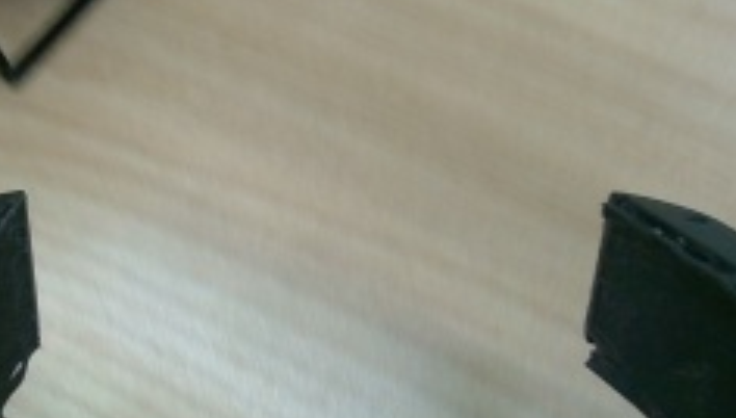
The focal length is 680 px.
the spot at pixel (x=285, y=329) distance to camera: 13.4 cm
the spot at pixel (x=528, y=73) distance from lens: 17.5 cm
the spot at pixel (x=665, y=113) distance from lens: 17.3 cm
